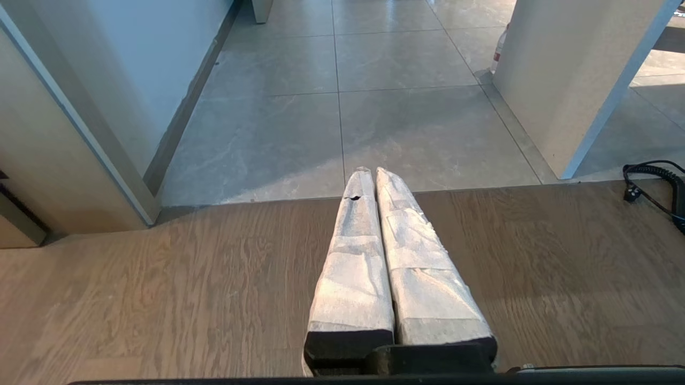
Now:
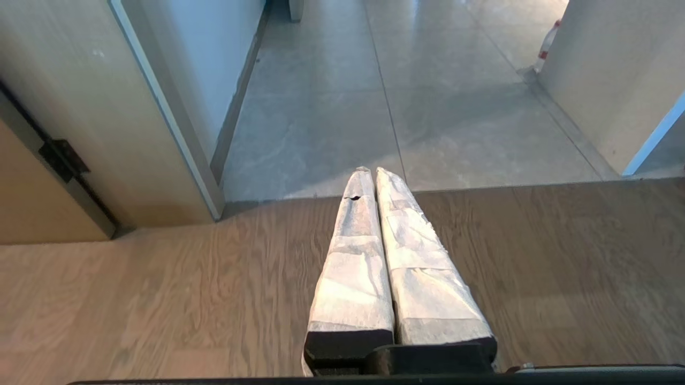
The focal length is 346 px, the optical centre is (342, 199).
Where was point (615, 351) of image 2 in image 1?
[527, 356]
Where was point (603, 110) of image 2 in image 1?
[544, 114]
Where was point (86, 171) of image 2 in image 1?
[5, 178]
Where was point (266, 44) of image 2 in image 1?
[228, 46]
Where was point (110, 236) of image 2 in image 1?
[39, 243]
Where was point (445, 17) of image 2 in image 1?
[410, 19]
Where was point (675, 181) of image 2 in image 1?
[611, 184]
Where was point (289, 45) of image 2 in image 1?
[251, 47]
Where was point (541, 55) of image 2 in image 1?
[496, 58]
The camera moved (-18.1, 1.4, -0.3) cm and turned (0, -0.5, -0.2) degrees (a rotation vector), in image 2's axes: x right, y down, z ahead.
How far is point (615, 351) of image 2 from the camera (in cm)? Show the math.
In image 1: (527, 356)
Lens distortion: small
Without the rotation = (527, 356) rotated by (0, 0.5, 0.2) degrees = (530, 357)
Shift in x = 530 - 615 = -85 px
Pixels from centre = 530 - 342 = 188 px
Depth = (focal length × move right - pixels from centre × move ahead) / shift = (346 × (-18.1) - 188 × (-0.3)) / (-85) = (-6262.6 - (-56.4)) / (-85) = -6206.2 / (-85) = 73.0 cm
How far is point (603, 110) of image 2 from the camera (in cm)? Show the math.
In image 1: (544, 114)
Lens distortion: small
Without the rotation = (544, 114) rotated by (0, 0.5, 0.2) degrees = (548, 114)
Shift in x = 548 - 603 = -55 px
Pixels from centre = 548 - 342 = 206 px
Depth = (focal length × move right - pixels from centre × move ahead) / shift = (346 × (-18.1) - 206 × (-0.3)) / (-55) = (-6262.6 - (-61.8)) / (-55) = -6200.8 / (-55) = 112.7 cm
